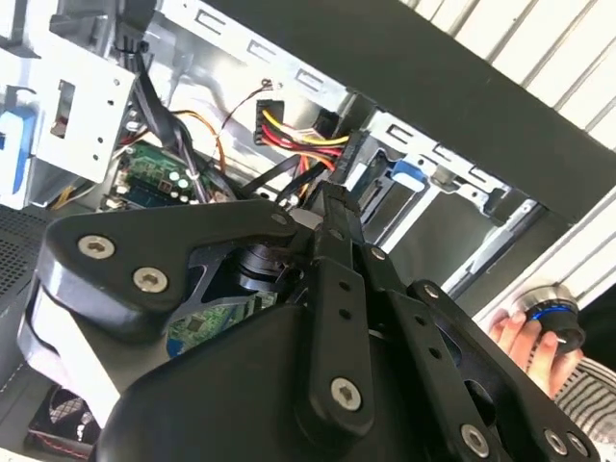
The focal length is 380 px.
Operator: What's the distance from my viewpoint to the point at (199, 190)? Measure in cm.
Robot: 29
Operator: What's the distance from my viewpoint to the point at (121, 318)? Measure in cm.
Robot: 7
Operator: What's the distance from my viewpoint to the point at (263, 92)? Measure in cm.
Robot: 32
